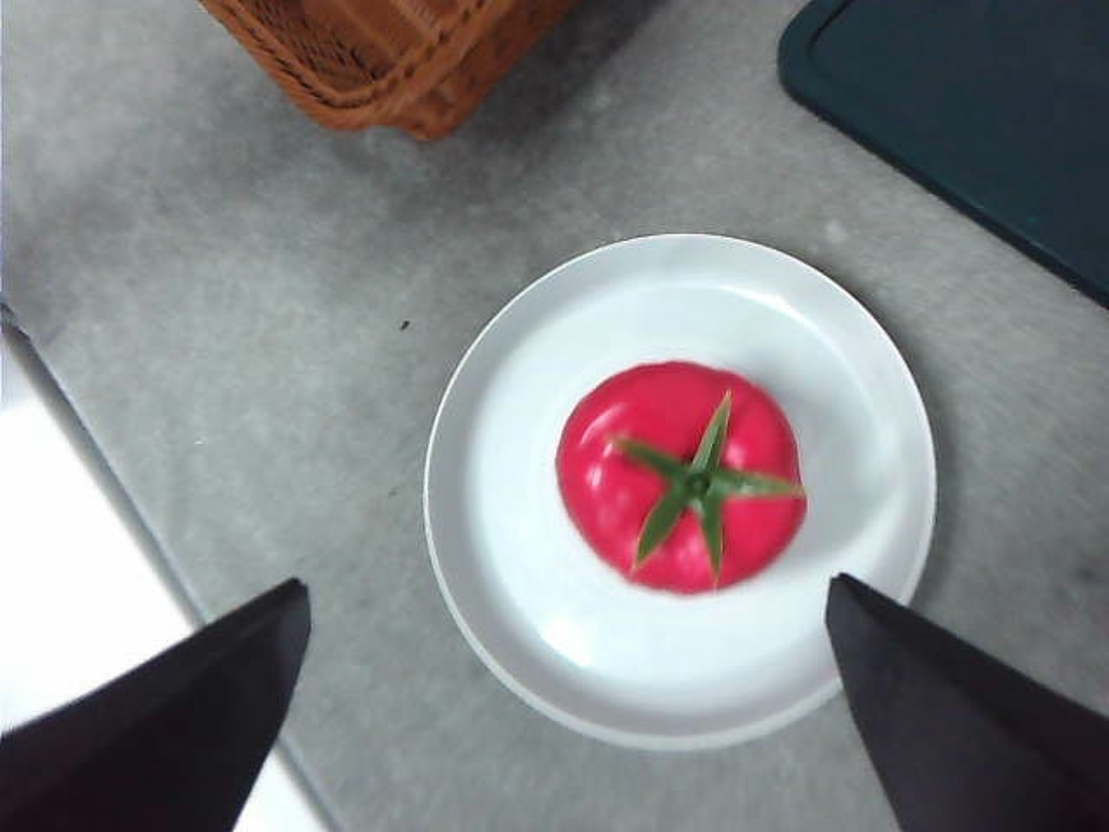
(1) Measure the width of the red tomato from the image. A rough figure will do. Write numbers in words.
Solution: seventy-five millimetres
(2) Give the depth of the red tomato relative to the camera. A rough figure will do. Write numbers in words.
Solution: two hundred thirty-six millimetres
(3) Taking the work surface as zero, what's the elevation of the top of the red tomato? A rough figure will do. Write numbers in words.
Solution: sixty-three millimetres
